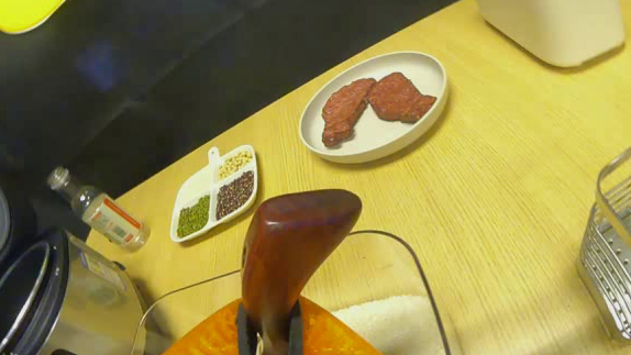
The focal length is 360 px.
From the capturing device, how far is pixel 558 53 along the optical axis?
285 millimetres

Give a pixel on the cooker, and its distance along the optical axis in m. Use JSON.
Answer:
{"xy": [57, 317], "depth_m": 0.201}

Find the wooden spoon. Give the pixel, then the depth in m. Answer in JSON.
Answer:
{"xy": [286, 268], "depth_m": 0.099}

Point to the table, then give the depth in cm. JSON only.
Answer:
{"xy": [534, 168], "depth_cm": 27.2}

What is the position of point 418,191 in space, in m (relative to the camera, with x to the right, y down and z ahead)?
(0.099, 0.017, 0.330)

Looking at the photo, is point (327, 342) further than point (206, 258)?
No

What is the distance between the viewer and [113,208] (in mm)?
463

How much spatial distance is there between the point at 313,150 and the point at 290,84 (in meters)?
0.313

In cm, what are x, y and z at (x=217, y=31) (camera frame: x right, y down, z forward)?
(-17.8, -30.7, 58.2)

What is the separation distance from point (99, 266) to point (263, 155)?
30.9 centimetres

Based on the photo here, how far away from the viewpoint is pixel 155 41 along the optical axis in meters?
0.564

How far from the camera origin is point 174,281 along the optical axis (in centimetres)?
40.7

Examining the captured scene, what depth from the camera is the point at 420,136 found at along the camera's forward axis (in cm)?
38.2

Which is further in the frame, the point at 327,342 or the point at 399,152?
the point at 399,152

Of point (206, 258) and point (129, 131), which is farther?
point (129, 131)

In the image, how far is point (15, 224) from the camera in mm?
313

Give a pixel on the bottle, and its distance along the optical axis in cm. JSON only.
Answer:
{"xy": [100, 211], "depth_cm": 43.9}

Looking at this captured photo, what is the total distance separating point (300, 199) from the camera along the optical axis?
0.096m

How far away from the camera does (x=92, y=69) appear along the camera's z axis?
0.561 metres

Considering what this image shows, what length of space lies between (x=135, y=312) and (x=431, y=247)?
28.0cm

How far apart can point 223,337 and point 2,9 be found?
2.640ft
